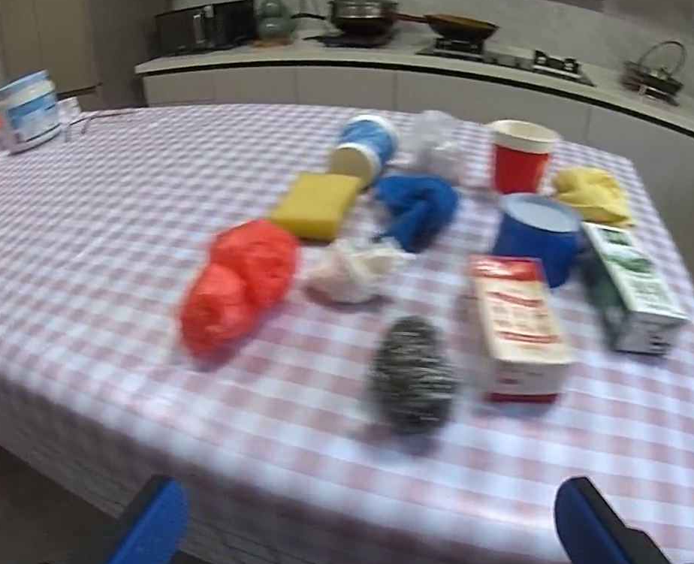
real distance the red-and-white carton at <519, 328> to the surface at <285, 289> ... 159 millimetres
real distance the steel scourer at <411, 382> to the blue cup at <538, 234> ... 183 millimetres
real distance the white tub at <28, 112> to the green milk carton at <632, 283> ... 1080 millimetres
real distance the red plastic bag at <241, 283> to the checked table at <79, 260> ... 231 millimetres
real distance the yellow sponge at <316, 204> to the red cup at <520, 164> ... 217 millimetres
